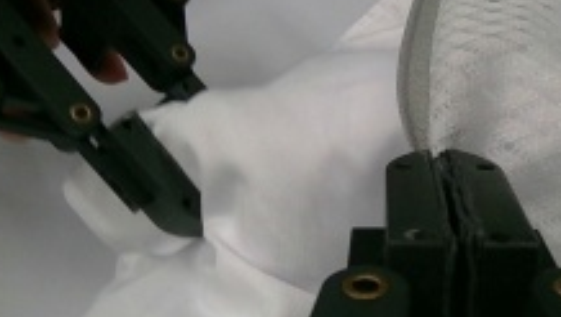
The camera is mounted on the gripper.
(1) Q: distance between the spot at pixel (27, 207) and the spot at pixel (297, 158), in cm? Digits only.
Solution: 15
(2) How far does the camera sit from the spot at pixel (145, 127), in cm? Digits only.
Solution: 17
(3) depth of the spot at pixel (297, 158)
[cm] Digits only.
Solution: 16
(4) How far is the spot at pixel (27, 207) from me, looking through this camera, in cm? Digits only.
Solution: 27
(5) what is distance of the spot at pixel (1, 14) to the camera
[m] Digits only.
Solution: 0.16
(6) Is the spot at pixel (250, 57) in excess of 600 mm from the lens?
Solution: nope
